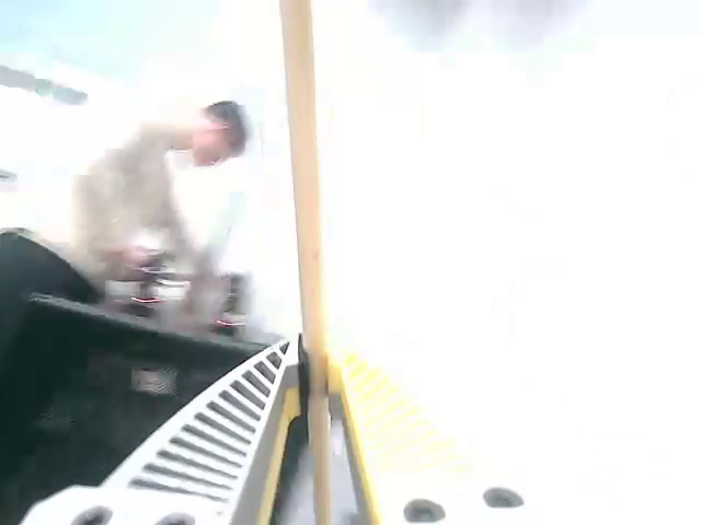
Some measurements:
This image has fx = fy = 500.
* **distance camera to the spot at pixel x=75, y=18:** 1.3m.
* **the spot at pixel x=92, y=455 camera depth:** 0.6m.
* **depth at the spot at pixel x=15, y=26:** 1.3m.
